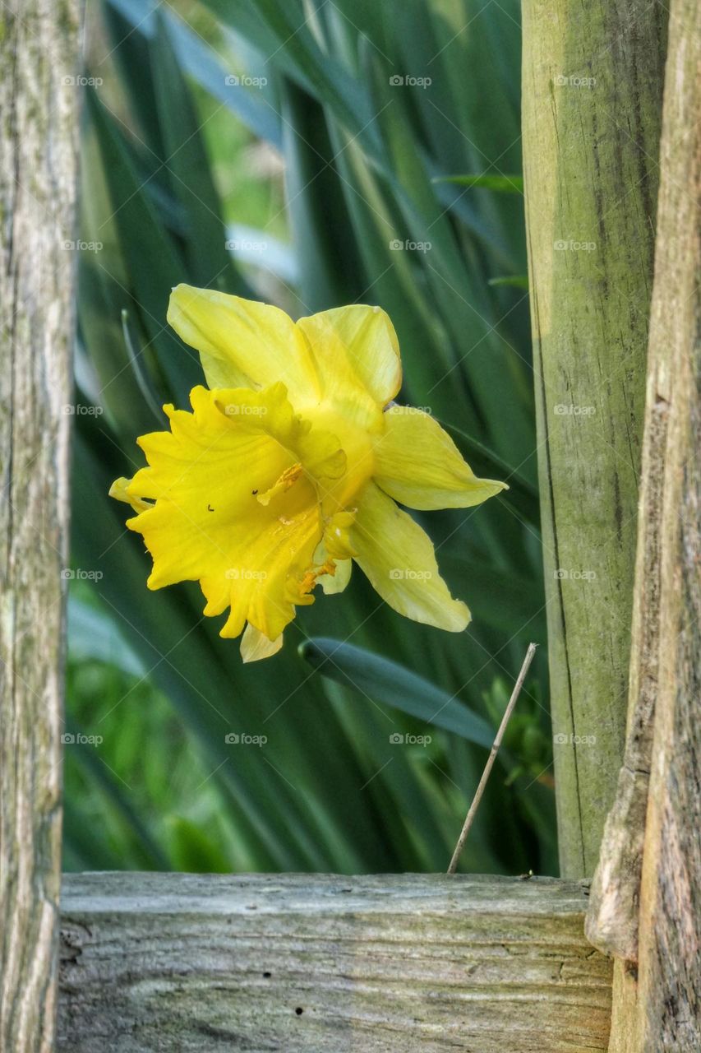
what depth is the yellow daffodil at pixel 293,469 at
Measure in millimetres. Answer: 344 millimetres
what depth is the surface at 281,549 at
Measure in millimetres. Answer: 337 millimetres
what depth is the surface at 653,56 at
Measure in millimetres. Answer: 302 millimetres
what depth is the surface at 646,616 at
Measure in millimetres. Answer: 252 millimetres
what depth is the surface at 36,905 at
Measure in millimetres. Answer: 235 millimetres
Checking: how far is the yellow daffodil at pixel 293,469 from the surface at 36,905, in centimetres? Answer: 13.9 centimetres
